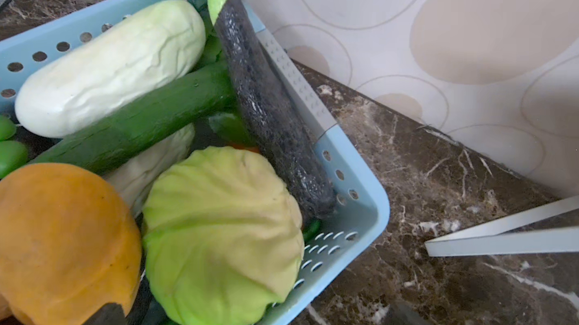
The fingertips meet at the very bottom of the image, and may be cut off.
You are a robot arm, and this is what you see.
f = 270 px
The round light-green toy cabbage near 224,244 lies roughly 35 millimetres from the fingertips.
